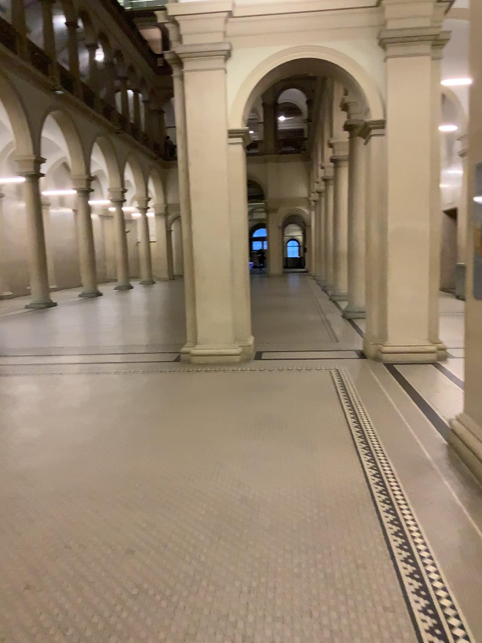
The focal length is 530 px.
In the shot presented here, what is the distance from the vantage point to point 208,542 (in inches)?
112

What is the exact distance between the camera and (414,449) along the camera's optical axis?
4055mm

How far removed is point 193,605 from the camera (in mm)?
2355

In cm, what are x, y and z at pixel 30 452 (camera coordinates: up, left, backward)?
(-109, 166, -422)

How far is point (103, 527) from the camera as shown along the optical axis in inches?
120

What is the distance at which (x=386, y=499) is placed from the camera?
3.27 m

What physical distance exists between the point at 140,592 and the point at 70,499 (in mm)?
1137

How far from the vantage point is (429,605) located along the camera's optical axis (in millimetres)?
2301

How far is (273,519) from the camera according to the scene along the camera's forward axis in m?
3.07

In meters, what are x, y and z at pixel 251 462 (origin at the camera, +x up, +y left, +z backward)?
(-1.08, -0.08, -3.90)

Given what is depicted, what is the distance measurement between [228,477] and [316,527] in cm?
85

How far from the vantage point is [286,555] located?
2.72m

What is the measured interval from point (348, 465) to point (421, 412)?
4.46 feet

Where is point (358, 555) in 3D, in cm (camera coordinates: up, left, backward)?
(-122, -60, -270)

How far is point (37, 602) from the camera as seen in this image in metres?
2.38
